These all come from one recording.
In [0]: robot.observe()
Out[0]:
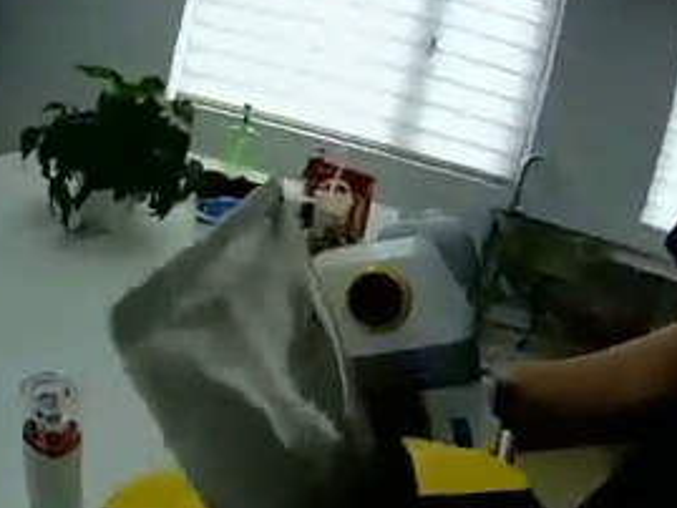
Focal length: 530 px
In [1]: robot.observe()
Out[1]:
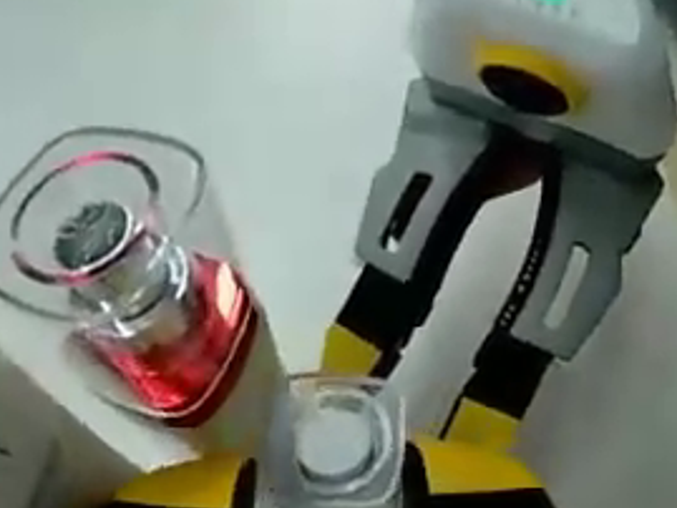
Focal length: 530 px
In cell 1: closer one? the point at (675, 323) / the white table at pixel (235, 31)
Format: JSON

{"answer": "point at (675, 323)"}

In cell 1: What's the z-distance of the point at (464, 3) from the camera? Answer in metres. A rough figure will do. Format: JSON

{"answer_m": 0.1}

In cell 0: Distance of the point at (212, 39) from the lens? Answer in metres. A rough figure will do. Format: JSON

{"answer_m": 2.4}

